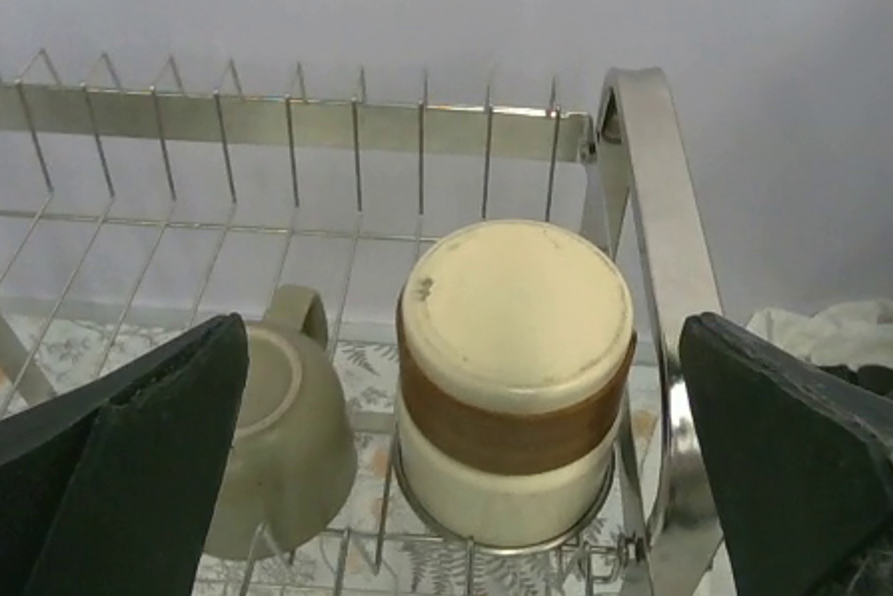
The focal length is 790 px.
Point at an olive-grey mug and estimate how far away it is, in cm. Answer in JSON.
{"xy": [278, 433], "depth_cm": 22.7}
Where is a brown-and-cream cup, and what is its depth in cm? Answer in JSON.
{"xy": [516, 373], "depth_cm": 20.2}
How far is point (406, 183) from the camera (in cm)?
62.6
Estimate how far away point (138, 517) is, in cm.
10.0
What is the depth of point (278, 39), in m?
0.524
